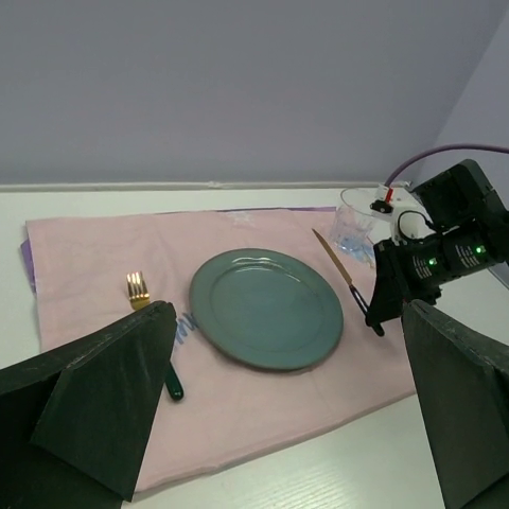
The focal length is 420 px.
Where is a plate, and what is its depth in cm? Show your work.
Position in the image: (265, 308)
Opposite edges: (194, 277), (338, 341)
Size in the image = sqrt((338 - 194)^2 + (341 - 277)^2) = 158 px
True size: about 21.9 cm
Depth = focal length * true size / size in the image = 420 * 21.9 / 158 = 58.2 cm
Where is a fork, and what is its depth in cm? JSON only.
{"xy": [138, 294], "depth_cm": 53.8}
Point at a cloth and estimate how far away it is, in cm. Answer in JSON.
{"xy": [237, 414], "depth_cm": 46.5}
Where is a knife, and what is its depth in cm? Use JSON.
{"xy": [362, 302], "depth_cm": 64.5}
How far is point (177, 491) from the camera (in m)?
0.391
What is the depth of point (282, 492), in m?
0.419
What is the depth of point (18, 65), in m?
0.543
